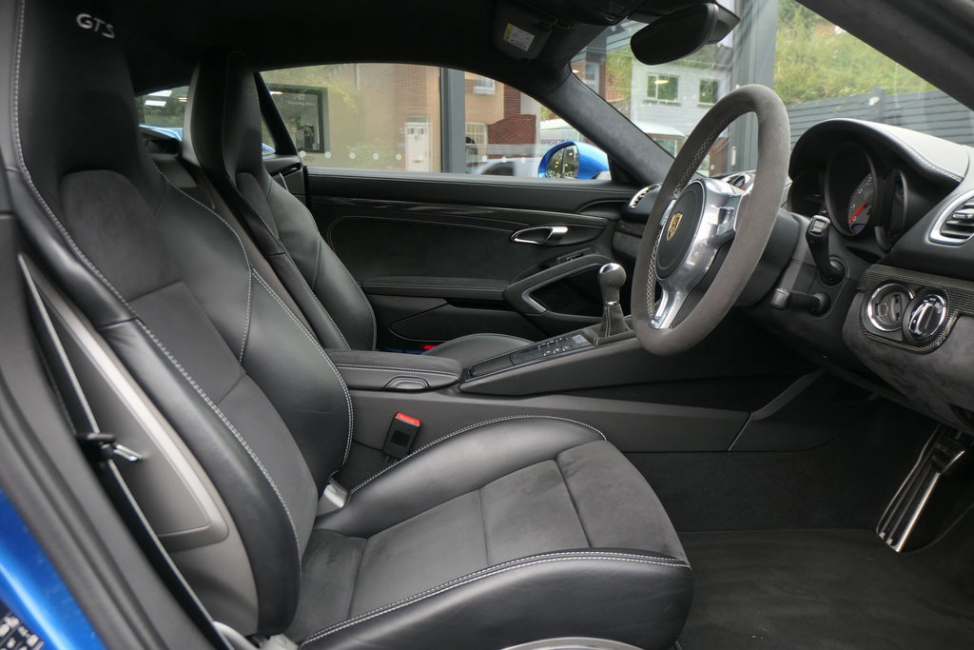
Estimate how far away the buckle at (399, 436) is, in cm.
115.8
